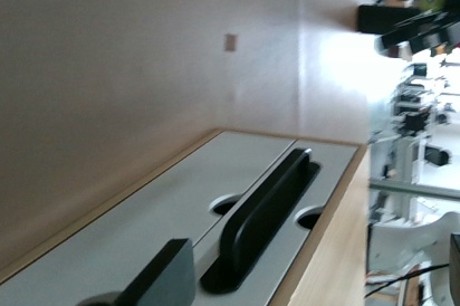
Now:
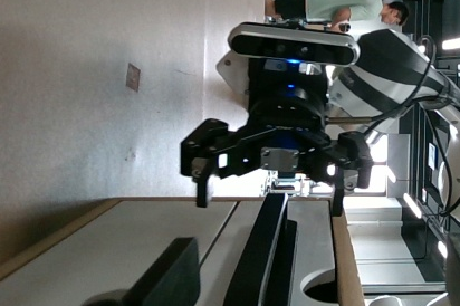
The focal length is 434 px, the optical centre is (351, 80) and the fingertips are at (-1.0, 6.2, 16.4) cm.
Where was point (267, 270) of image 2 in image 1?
[258, 208]
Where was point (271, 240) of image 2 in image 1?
[273, 185]
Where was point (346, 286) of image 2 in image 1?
[320, 222]
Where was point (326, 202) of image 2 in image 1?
[356, 147]
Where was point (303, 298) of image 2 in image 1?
[290, 225]
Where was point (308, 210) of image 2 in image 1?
[339, 153]
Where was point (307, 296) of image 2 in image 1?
[296, 223]
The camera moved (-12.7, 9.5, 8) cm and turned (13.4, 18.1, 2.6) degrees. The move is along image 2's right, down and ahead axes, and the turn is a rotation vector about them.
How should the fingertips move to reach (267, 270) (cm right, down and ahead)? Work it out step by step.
In image 1: (258, 208)
Lens distortion: small
Corrected for the turn = (258, 208) rotated by (-13.4, -18.1, -2.6) degrees = (87, 367)
Parallax in x = 87 - 267 = -180 px
Pixels from centre = 87 - 351 = -264 px
Depth = (focal length * move right - pixels from centre * move ahead) / parallax = (434 * (-12.7) - (-264) * 8) / (-180) = (-5511.8 - (-2112)) / (-180) = -3399.8 / (-180) = 18.9 cm
Right of the camera = (x - centre x) * depth / focal length = (267 - 351) * 18.9 / 434 = -3.7 cm
Down from the camera = (y - centre y) * depth / focal length = (270 - 80) * 18.9 / 434 = 8.3 cm
Offset = (right, down, depth) - fingertips = (-3.7, 8.3, 18.9) - (-1.0, 6.2, 16.4) = (-2.7, 2.1, 2.5) cm
Would the fingertips close on that exact spot? no
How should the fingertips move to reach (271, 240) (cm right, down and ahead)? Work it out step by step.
In image 1: (273, 185)
Lens distortion: small
Corrected for the turn = (273, 185) rotated by (-13.4, -18.1, -2.6) degrees = (109, 331)
Parallax in x = 109 - 271 = -162 px
Pixels from centre = 109 - 351 = -242 px
Depth = (focal length * move right - pixels from centre * move ahead) / parallax = (434 * (-12.7) - (-242) * 8) / (-162) = (-5511.8 - (-1936)) / (-162) = -3575.8 / (-162) = 22.1 cm
Right of the camera = (x - centre x) * depth / focal length = (271 - 351) * 22.1 / 434 = -4.1 cm
Down from the camera = (y - centre y) * depth / focal length = (240 - 80) * 22.1 / 434 = 8.1 cm
Offset = (right, down, depth) - fingertips = (-4.1, 8.1, 22.1) - (-1.0, 6.2, 16.4) = (-3.1, 1.9, 5.7) cm
Would the fingertips close on that exact spot? no
